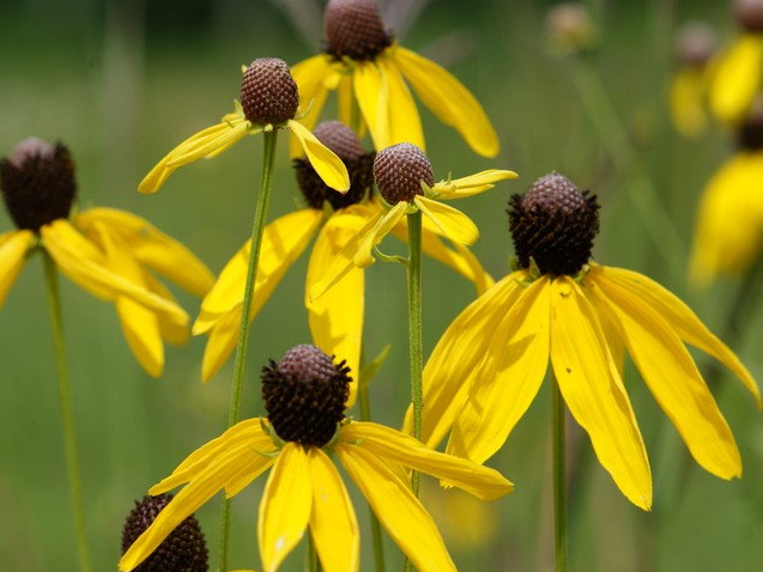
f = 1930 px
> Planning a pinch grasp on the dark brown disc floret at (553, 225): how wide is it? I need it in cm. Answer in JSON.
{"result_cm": 1.5}
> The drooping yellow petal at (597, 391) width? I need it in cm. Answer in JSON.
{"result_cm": 0.9}
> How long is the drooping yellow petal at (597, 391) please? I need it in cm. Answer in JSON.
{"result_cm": 3.9}
